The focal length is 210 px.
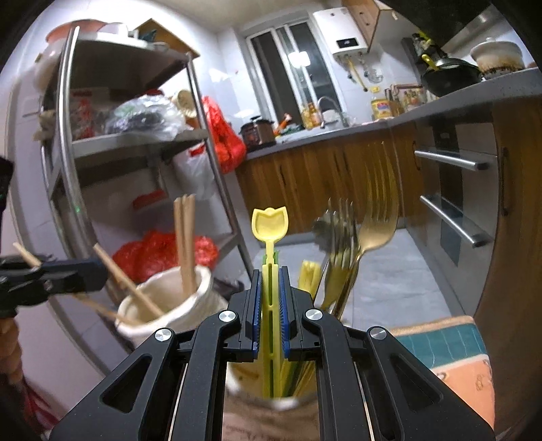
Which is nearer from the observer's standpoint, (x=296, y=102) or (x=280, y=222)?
(x=280, y=222)

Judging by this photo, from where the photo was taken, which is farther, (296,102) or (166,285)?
(296,102)

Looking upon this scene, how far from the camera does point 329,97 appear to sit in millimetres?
1720

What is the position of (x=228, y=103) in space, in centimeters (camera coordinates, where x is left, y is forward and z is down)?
(39.3, 164.8, -110.0)

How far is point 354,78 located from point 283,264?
1.75 meters

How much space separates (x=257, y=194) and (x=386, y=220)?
1533mm

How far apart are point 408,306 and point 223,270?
1052 millimetres

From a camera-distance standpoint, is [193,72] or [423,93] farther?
[423,93]

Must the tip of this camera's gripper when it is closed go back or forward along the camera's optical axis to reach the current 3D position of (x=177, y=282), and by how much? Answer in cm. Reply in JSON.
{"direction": "forward", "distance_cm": 3.2}

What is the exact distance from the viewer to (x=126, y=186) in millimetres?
720

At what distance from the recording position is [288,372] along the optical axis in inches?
3.92

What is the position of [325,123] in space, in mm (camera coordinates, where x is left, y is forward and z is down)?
(-471, 1640, -888)

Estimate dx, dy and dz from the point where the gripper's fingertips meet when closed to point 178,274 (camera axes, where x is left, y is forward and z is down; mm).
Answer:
(81, 33, 6)

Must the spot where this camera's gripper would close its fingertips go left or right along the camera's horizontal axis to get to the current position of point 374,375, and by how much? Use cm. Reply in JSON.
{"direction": "right", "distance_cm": 3.4}

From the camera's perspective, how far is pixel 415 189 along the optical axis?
0.94 metres

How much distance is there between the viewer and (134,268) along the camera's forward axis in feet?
1.61

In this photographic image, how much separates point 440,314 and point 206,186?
1.26 meters

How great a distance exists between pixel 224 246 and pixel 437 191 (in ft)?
2.87

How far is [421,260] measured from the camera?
3.106 feet

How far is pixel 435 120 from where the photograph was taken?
0.50m

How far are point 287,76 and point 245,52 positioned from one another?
1.726ft

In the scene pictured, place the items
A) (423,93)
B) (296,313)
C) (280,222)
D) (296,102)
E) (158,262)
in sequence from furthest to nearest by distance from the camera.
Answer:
1. (296,102)
2. (423,93)
3. (158,262)
4. (280,222)
5. (296,313)

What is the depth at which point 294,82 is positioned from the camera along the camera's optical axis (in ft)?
5.78

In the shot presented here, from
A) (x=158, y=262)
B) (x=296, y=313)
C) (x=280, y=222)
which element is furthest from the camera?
(x=158, y=262)

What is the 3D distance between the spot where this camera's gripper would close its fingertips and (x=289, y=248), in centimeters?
152.9

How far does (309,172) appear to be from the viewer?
1.42 meters

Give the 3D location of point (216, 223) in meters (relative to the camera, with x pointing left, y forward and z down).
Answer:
(0.348, 1.284, -0.008)
